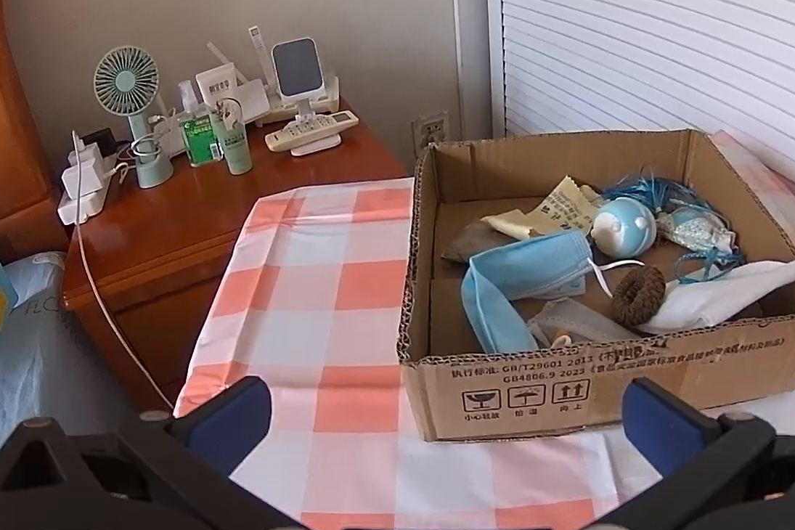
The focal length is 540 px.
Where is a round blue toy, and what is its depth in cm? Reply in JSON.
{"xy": [624, 227], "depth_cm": 37.7}
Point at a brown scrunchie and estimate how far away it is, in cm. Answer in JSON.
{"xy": [637, 292], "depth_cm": 34.0}
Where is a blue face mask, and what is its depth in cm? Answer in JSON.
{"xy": [518, 266], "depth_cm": 35.1}
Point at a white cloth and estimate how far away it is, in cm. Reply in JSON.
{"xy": [730, 292], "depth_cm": 26.7}
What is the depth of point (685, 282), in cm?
34.8
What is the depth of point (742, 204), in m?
0.372
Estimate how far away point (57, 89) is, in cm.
73.4
